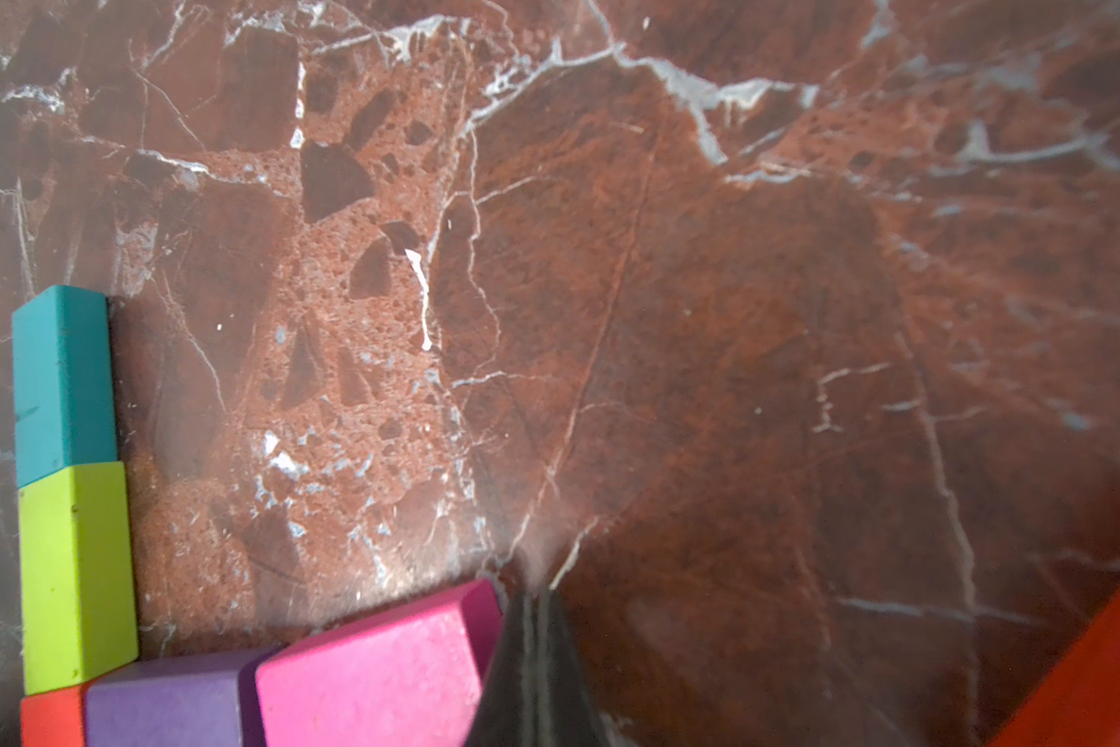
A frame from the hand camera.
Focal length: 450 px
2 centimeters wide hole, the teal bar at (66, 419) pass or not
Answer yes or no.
No
